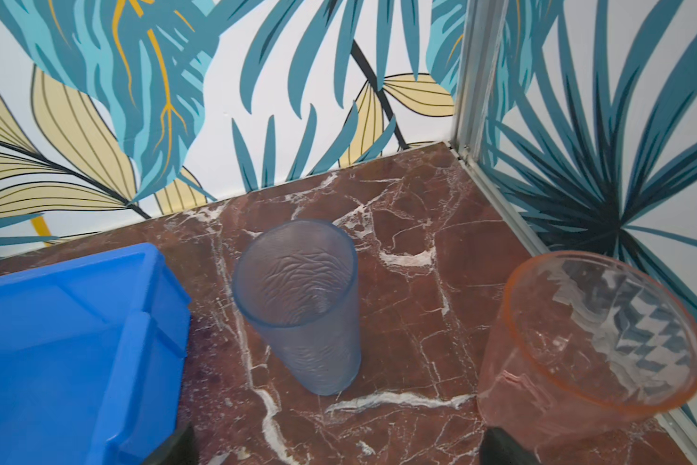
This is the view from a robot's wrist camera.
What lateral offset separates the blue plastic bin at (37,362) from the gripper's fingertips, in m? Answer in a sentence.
The lateral move that lines the hand up with the blue plastic bin is 0.327 m to the left.

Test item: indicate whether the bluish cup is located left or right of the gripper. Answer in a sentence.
Relative to the gripper, the bluish cup is on the left.

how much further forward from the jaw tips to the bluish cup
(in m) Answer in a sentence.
The gripper's remaining advance to be level with the bluish cup is 0.164 m.

